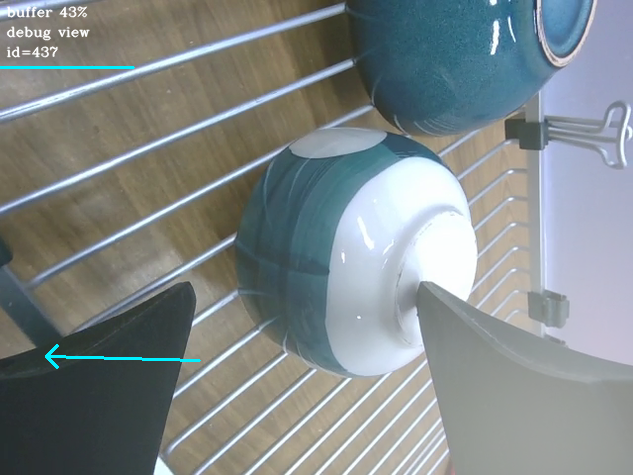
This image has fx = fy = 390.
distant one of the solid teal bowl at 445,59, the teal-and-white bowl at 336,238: The solid teal bowl
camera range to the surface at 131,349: 101 mm
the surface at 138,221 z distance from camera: 181 mm
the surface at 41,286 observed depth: 162 mm
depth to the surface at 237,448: 249 mm
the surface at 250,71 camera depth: 198 mm
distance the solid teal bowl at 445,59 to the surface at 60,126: 158 mm
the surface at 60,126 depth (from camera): 154 mm
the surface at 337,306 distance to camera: 135 mm
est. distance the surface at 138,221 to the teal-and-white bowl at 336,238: 103 mm
